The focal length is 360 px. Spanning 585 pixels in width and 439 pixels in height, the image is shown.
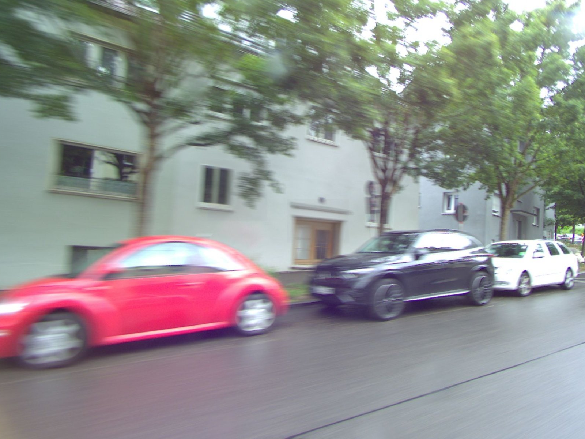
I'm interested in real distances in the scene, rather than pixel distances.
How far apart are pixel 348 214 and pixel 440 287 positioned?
7321 millimetres

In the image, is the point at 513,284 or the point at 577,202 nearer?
the point at 513,284

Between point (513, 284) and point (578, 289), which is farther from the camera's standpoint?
point (578, 289)

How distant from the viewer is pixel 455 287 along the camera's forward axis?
753 cm

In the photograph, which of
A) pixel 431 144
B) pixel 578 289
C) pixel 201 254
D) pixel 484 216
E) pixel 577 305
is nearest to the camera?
pixel 201 254

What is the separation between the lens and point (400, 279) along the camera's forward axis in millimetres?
6664

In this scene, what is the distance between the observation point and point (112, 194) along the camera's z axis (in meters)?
10.3

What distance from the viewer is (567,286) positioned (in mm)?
10451

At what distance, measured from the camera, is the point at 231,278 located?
5409mm

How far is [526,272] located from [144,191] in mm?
9575

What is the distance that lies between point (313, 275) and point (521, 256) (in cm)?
609

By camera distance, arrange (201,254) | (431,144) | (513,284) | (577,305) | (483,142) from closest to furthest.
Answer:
1. (201,254)
2. (577,305)
3. (513,284)
4. (483,142)
5. (431,144)

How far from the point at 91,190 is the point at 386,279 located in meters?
8.24

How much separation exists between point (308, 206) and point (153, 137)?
7.68m

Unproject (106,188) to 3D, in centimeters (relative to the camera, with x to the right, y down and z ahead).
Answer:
(-523, -82, 1031)

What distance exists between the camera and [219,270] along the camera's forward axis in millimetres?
5311

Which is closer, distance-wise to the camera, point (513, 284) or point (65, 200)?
point (513, 284)

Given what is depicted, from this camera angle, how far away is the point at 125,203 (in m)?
10.5

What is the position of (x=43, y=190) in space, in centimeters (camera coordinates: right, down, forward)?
(-644, -72, 950)

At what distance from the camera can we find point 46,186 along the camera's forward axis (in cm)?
954

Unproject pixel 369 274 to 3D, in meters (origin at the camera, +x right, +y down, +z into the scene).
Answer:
(1.36, 0.92, 6.26)

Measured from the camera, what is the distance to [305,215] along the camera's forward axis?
13.9 metres

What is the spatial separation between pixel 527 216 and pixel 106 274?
87.6ft
